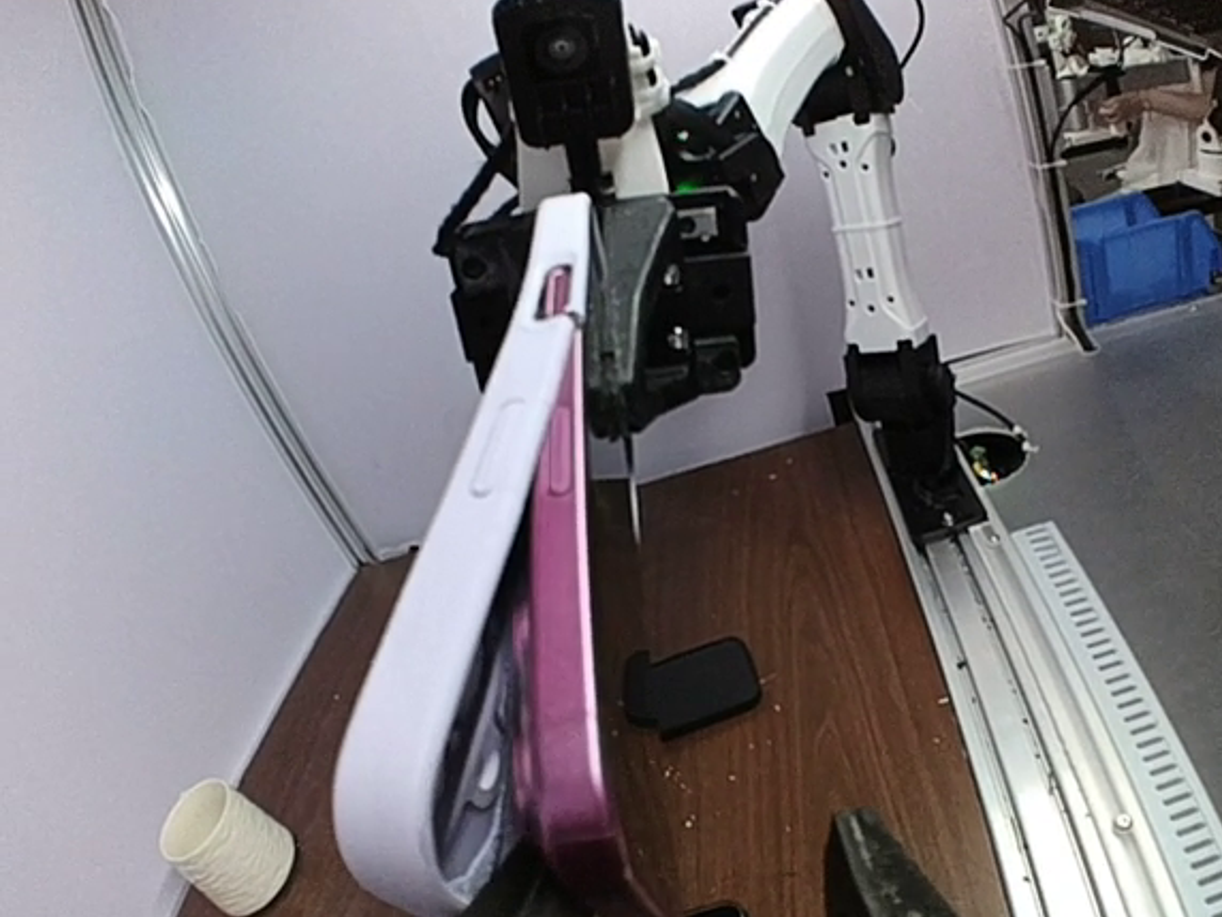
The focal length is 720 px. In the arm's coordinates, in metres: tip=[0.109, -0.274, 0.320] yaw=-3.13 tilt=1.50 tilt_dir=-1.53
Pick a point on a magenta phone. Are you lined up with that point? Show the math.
Magenta phone: at (609, 851)
Where the gripper would land, going straight down: (711, 842)
Offset right in the image ~ -0.001 m
Offset up in the image ~ -0.018 m
Image right, in the arm's axes = (cos(yaw), sin(yaw)) = (cos(-3.13), sin(-3.13)) = (-1.000, -0.012)
Image up, in the arm's axes = (-sin(yaw), cos(yaw)) = (0.012, -1.000)
Move = offset right * image right + offset up * image up = -0.001 * (-1.000, -0.012) + (-0.018) * (0.012, -1.000) = (0.001, 0.018) m
Goal = tip + move = (0.109, -0.274) + (0.001, 0.018) = (0.110, -0.256) m
Distance to move = sqrt(0.001**2 + 0.018**2) = 0.018 m
Lined up (within 0.02 m)? 0.018 < 0.02, so yes
